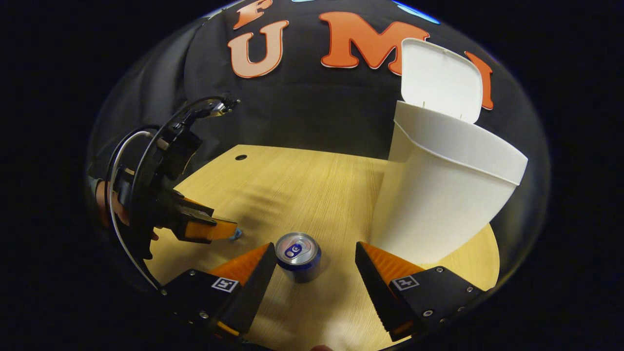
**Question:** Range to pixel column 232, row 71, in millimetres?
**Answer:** approximately 454 mm

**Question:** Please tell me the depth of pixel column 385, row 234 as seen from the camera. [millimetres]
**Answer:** approximately 200 mm

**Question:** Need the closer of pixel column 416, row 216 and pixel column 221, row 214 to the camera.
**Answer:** pixel column 416, row 216

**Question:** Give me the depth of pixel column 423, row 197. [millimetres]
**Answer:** approximately 134 mm

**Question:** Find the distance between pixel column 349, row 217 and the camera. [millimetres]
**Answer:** approximately 355 mm

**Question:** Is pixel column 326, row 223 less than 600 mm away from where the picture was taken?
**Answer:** yep

